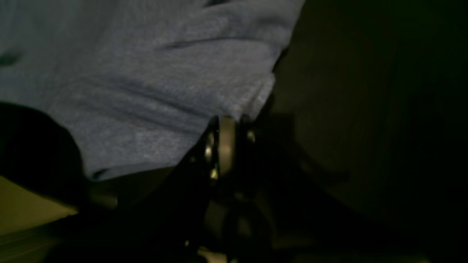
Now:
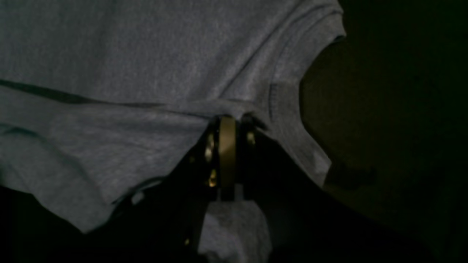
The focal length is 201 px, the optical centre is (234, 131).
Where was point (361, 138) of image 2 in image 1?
[310, 26]
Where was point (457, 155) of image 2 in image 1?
[373, 36]
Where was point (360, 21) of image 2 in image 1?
out of view
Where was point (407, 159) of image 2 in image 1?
[340, 38]
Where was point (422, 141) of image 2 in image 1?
[349, 28]
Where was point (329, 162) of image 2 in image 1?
[291, 40]
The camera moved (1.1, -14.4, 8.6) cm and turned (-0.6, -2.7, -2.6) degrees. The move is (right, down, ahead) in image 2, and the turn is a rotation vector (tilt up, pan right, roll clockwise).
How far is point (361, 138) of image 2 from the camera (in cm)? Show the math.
In image 1: (310, 26)
Lens distortion: small
Corrected for the turn = (310, 26) rotated by (0.6, 2.7, 2.6) degrees = (326, 25)
Disparity in y = 25 − 138 = -113 px
Pixels from centre = 25 − 131 = -106 px
Depth = (focal length × move down − pixels from centre × move ahead) / disparity = (201 × (-14.4) − (-106) × 8.6) / (-113) = (-2894.4 − (-911.6)) / (-113) = -1982.8 / (-113) = 17.5 cm
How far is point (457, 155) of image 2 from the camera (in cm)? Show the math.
In image 1: (373, 36)
Lens distortion: too large to triangulate
Depth ≈ 17.1 cm
